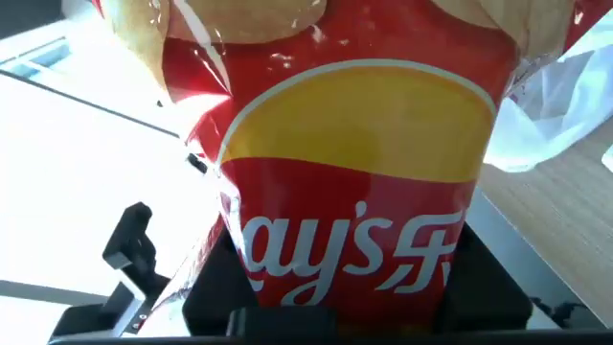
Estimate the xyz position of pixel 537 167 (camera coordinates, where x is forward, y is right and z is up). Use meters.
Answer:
(0.500, 0.373, 0.007)

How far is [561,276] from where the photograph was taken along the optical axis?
42.4 centimetres

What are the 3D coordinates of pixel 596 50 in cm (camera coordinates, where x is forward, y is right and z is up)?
(42.2, 39.3, 16.3)

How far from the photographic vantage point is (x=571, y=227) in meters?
0.434

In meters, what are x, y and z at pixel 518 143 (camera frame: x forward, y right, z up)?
(0.490, 0.335, 0.044)

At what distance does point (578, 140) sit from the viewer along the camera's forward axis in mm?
441

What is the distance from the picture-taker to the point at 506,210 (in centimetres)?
52.5

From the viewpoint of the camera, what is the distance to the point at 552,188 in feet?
1.549

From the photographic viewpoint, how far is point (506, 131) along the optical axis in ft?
1.691

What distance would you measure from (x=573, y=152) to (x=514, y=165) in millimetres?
77

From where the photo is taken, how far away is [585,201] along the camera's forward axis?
429 mm

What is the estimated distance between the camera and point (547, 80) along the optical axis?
51.2cm

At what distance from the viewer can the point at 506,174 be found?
544 millimetres
